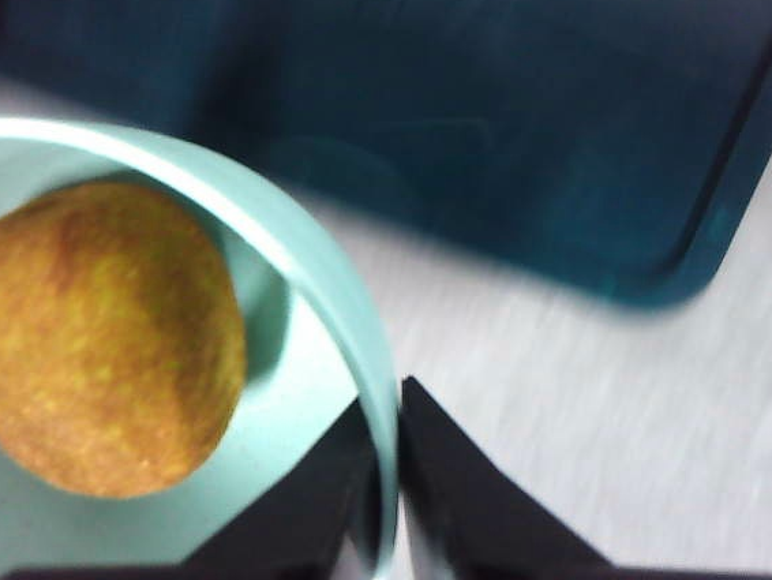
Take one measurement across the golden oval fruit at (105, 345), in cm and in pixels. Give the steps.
Actual size ≈ 6.0 cm
Opposite edges: (29, 202), (178, 481)
Apparent size = sqrt((178 - 29)^2 + (481 - 202)^2) = 316 px
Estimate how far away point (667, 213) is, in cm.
20.2
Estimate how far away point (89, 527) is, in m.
0.14
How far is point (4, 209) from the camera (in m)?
0.12
